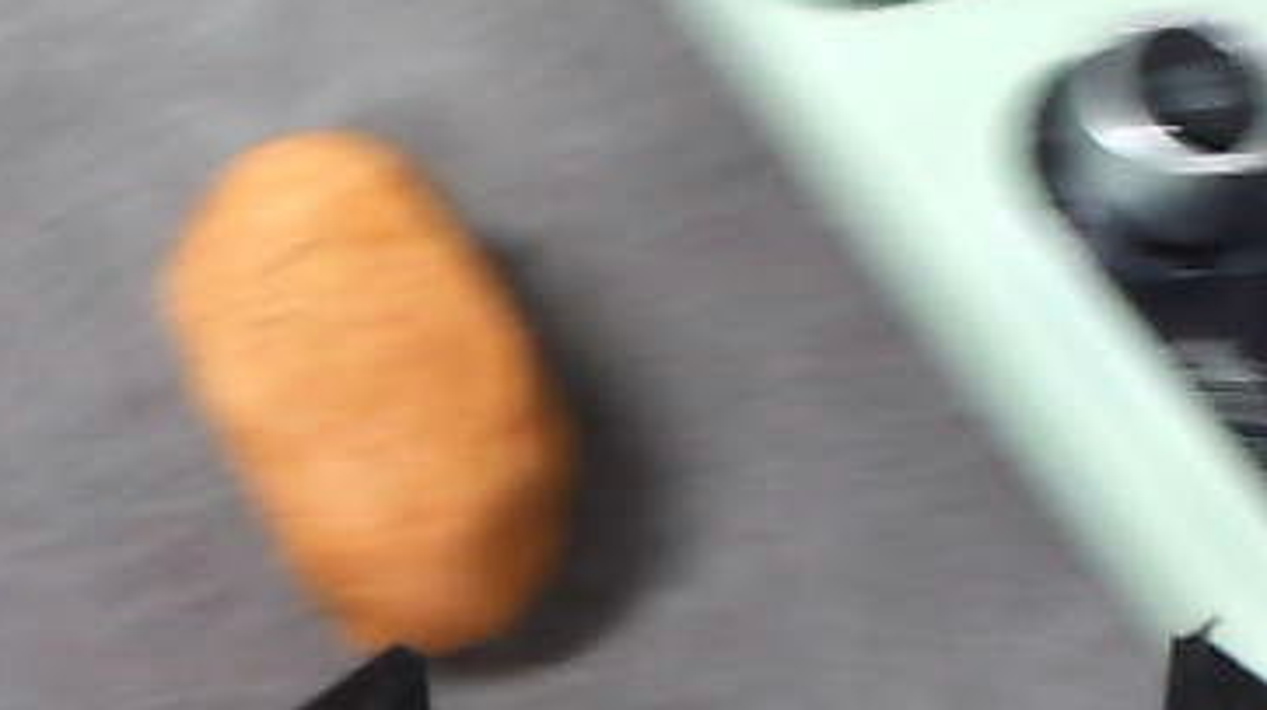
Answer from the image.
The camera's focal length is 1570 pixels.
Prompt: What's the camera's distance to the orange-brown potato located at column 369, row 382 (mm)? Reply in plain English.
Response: The distance from the camera to the orange-brown potato located at column 369, row 382 is 249 millimetres.

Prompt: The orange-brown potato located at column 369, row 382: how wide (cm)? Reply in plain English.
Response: A gripper closing on the orange-brown potato located at column 369, row 382 needs an opening of about 5.2 centimetres.

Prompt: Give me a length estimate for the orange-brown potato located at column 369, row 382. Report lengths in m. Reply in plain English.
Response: The longest side of the orange-brown potato located at column 369, row 382 is approximately 0.094 metres.

